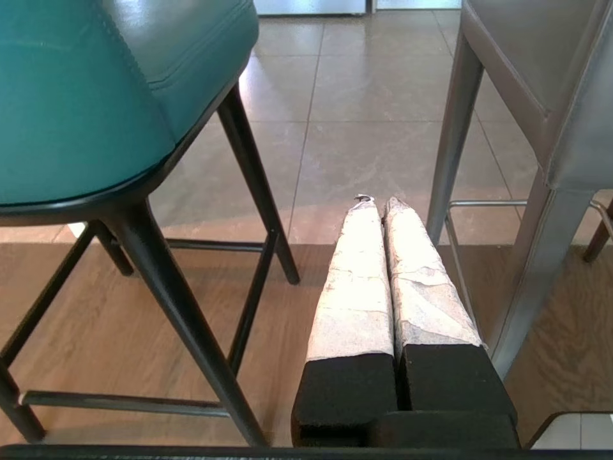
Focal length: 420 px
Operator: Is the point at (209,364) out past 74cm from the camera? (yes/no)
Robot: no
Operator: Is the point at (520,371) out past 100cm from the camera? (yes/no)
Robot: no
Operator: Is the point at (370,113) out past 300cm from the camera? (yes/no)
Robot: no
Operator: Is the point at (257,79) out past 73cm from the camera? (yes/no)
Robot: yes
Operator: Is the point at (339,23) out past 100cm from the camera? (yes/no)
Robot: yes
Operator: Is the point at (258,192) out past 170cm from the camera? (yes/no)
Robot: no
